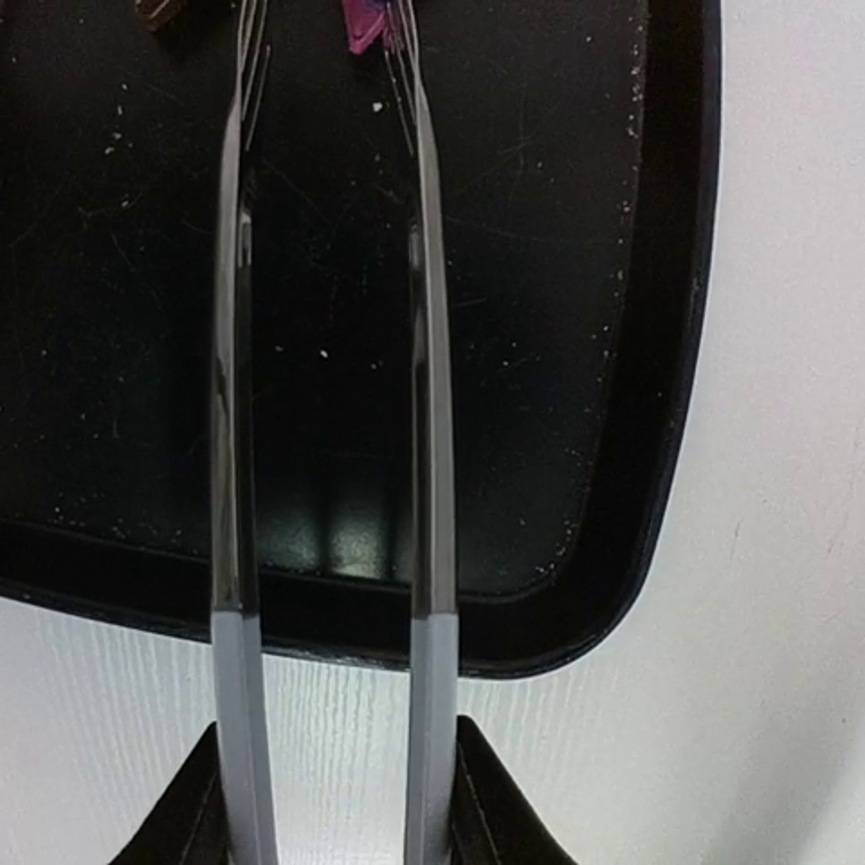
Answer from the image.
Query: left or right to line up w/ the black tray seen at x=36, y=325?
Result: left
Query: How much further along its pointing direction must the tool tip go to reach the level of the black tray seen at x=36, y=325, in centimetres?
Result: 10.7 cm
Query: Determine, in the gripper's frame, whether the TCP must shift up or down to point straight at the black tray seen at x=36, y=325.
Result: up
